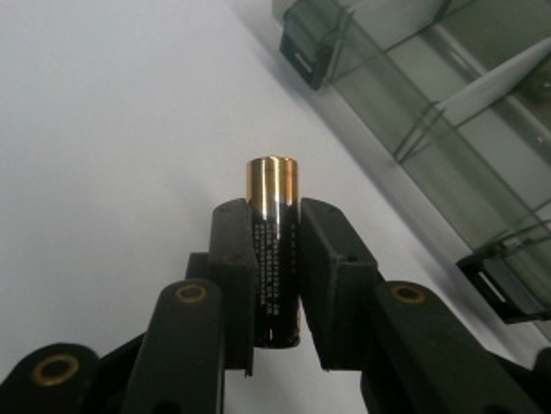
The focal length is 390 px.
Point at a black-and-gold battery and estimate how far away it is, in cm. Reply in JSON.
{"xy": [272, 170], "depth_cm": 10.5}
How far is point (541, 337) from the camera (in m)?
0.141
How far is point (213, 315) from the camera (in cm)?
6.7
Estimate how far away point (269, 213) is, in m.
0.103
